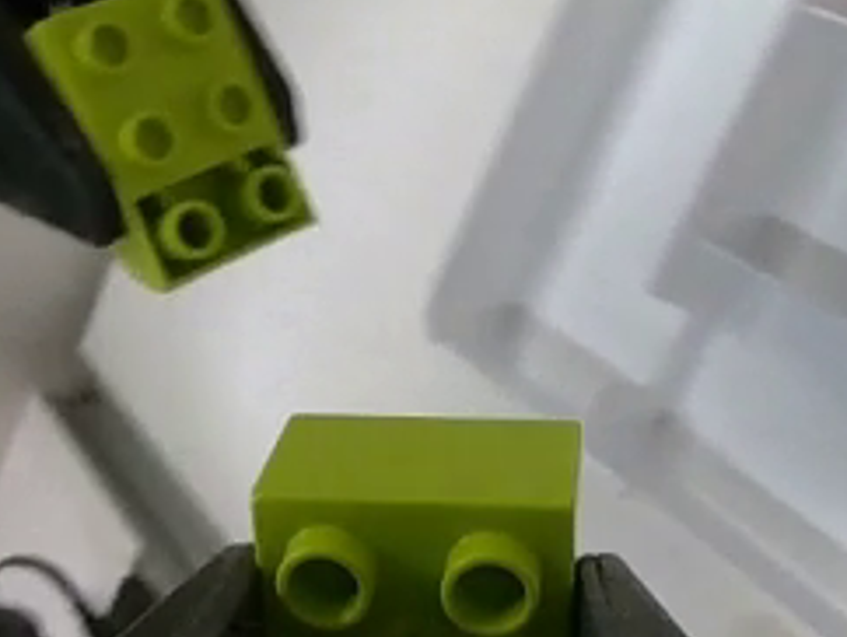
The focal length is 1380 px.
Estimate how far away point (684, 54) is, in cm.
51.3
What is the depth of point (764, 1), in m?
0.488
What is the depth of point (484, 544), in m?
0.130
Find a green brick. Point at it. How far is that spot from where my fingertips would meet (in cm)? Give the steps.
Where the fingertips would meet: at (421, 580), depth ≈ 14.9 cm
Green brick: at (418, 537), depth ≈ 13.2 cm
Ahead = object depth - fingertip depth = 13.2 - 14.9 = -1.7 cm
Right of the fingertips ≈ 0.0 cm
Down from the fingertips ≈ -0.6 cm
Total distance = sqrt(ahead^2 + right^2 + down^2) = sqrt((-1.7)^2 + 0.0^2 + (-0.6)^2) = 1.8 cm
